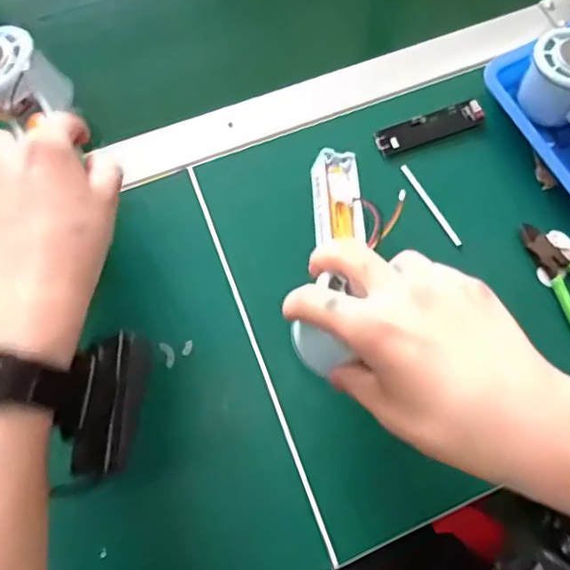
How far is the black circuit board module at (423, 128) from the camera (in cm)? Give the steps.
Edges: (377, 145), (483, 110)
Actual size ≈ 9.2 cm
Size in the image = √((483 - 377)² + (145 - 110)²) = 112 px
Focal length ≈ 560 px
Distance from the camera = focal length · actual size / size in the image = 560 · 9.2 / 112 = 46.0 cm
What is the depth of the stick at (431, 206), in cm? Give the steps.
Edges: (401, 165), (460, 247)
Actual size ≈ 7.9 cm
Size in the image = √((460 - 401)² + (247 - 165)²) = 101 px
Distance from the camera = focal length · actual size / size in the image = 560 · 7.9 / 101 = 43.8 cm
